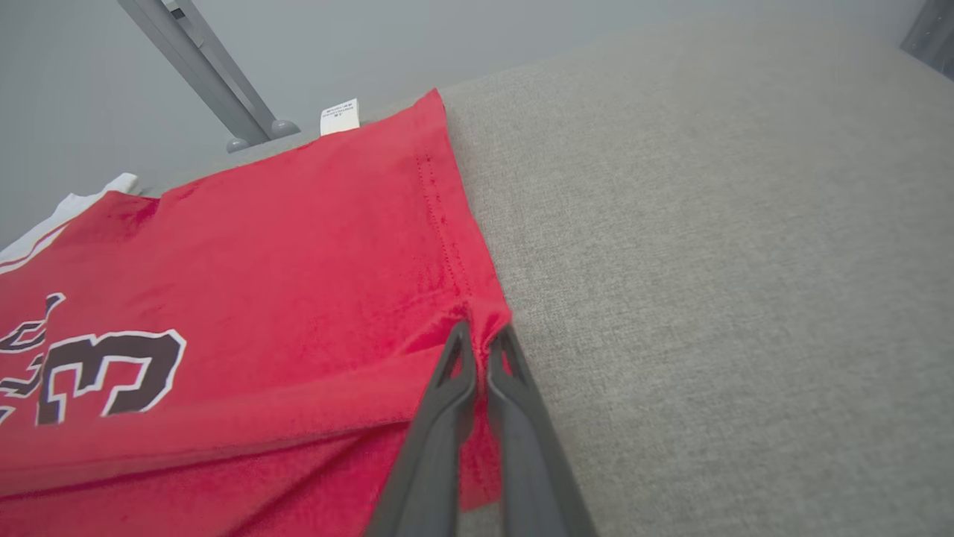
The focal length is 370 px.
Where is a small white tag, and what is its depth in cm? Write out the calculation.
Location: (340, 115)
Edge pixels: (320, 121), (358, 112)
Span in the image = sqrt((358 - 320)^2 + (121 - 112)^2) = 39 px
True span: about 2.5 cm
Distance from the camera = focal length * true span / span in the image = 370 * 2.5 / 39 = 23.7 cm
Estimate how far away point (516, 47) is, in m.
0.482
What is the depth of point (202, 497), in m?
0.117
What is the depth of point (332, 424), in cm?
11.3
